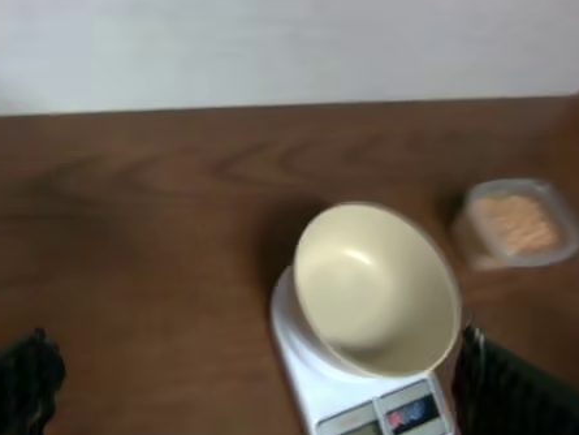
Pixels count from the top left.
the display at column 418, row 412 in-plane fingertip correction (centimeters; use signs: + is right and down): +16, +30
pre-approach fingertip alignment for the scale at column 359, row 409 (centimeters; use signs: + is right and down): +10, +28
gripper approach offset of the display at column 418, row 412 (centimeters): 22
the scale at column 359, row 409 along-axis offset from the gripper tips (centimeters): 21
